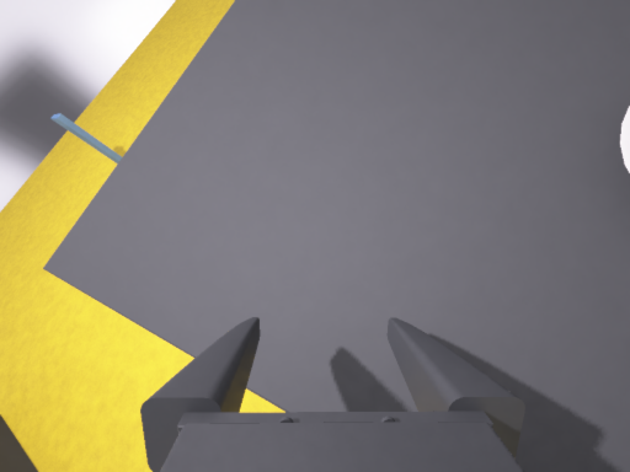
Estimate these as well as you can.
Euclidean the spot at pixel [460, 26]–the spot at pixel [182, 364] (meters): 1.483
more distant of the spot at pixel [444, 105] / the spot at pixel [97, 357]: spot at pixel [97, 357]
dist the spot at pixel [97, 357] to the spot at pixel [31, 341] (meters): 0.697
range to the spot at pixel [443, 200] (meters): 0.226
